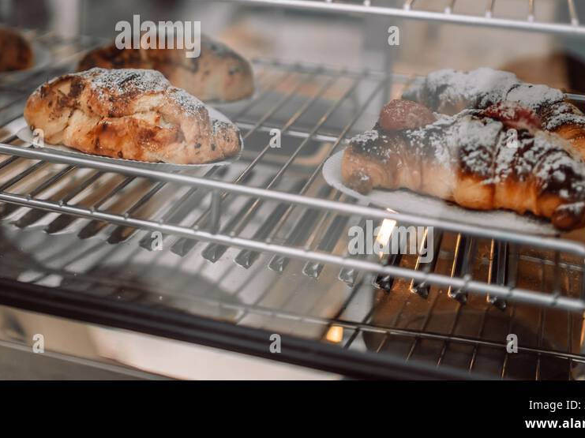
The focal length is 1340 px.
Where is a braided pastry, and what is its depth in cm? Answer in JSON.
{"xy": [128, 117], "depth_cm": 90.0}
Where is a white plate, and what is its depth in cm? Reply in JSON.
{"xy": [437, 205], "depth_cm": 81.2}
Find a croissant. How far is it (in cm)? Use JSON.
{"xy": [473, 163], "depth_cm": 80.2}
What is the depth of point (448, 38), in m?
1.068
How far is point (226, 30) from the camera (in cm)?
115.5
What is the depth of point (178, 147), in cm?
88.7
